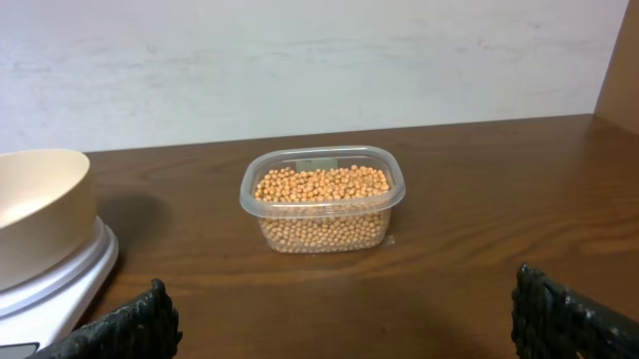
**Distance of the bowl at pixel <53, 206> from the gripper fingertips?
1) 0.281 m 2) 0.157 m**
1

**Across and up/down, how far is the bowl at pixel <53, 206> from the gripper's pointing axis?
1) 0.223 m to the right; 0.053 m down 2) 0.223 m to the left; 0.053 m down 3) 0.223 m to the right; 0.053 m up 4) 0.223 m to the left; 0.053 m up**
2

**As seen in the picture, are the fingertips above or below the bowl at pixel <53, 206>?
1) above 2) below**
2

